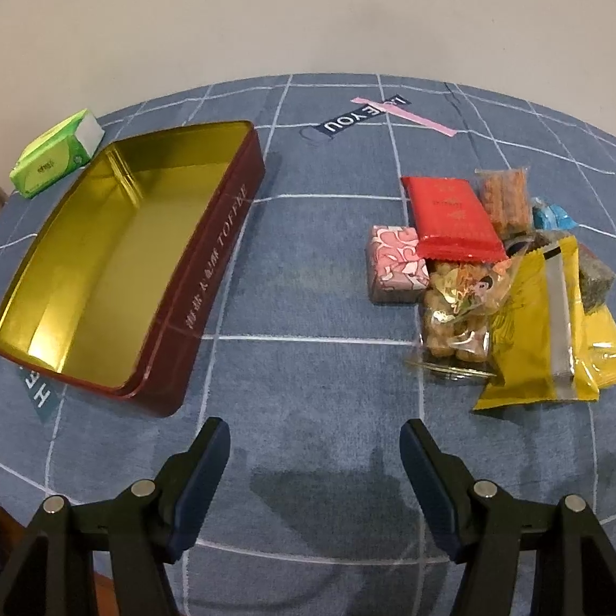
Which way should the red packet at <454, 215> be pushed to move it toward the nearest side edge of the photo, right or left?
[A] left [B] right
B
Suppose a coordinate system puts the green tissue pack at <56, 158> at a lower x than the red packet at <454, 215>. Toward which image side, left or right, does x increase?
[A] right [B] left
A
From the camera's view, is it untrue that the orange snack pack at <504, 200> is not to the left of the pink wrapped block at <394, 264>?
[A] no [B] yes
A
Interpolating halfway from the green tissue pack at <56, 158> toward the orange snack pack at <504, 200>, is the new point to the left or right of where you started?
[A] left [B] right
B
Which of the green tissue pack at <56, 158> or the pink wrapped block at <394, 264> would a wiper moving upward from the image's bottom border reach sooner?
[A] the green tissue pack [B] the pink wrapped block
B
